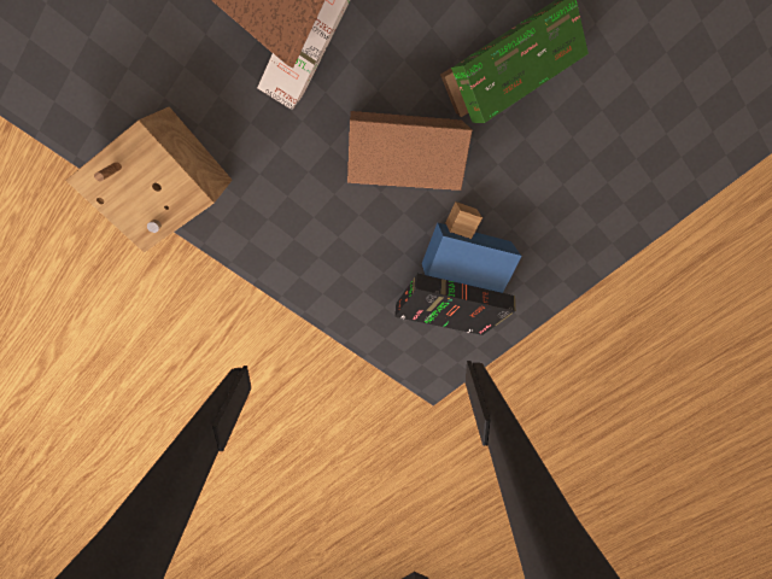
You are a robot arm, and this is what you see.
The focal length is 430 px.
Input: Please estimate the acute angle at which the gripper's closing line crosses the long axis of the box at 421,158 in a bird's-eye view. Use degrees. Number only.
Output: 6
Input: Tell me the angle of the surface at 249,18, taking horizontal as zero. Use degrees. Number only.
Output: 44
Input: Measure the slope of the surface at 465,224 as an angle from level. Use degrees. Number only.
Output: 0
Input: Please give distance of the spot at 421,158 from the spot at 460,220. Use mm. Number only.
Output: 96
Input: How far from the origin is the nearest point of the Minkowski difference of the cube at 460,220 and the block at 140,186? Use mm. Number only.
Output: 256
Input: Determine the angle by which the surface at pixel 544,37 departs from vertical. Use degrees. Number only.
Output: 72
